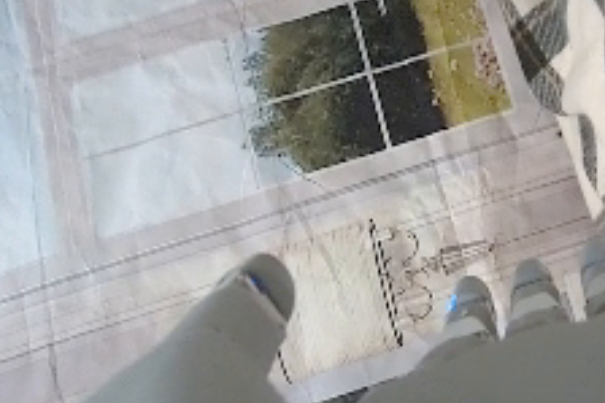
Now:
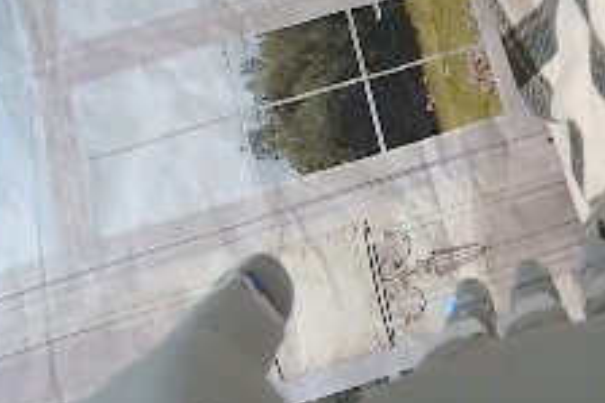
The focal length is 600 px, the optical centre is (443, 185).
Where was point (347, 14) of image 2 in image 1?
[349, 8]
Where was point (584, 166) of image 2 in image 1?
[597, 161]
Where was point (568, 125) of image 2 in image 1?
[579, 119]
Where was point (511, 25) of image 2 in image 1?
[520, 16]
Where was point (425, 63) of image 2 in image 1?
[430, 57]
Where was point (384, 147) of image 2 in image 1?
[389, 143]
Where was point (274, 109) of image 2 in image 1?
[276, 106]
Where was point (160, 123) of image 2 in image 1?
[161, 120]
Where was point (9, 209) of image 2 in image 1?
[8, 210]
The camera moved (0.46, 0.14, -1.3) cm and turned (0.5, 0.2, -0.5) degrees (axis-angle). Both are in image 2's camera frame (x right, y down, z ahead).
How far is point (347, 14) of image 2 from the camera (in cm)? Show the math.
Same point in image 1: (349, 8)
Lens distortion: small, but non-square pixels can throw off triangulation
Estimated depth ≈ 62.4 cm
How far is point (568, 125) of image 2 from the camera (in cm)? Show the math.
Same point in image 1: (579, 119)
Lens distortion: small
Without the rotation = (579, 119) rotated by (-0.5, -0.2, 0.5) degrees = (577, 126)
Disparity in x = 577 - 568 = 9 px, too small to triangulate
Estimated depth ≈ 47.7 cm
